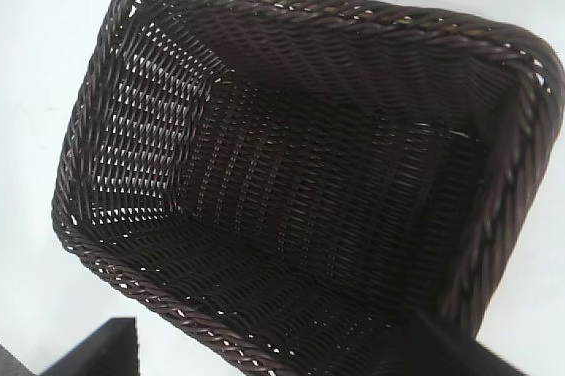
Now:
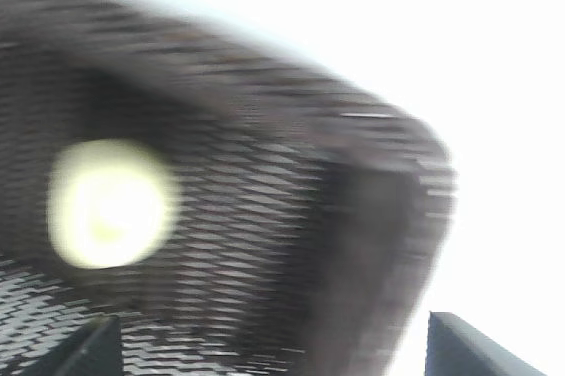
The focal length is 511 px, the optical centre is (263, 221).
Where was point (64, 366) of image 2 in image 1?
on the gripper
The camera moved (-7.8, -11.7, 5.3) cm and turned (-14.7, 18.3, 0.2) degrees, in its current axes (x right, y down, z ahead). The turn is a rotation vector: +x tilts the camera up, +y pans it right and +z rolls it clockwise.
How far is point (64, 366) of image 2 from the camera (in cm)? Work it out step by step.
Match in image 1: it moves with the camera, so can't triangulate
Estimated depth ≈ 9.4 cm
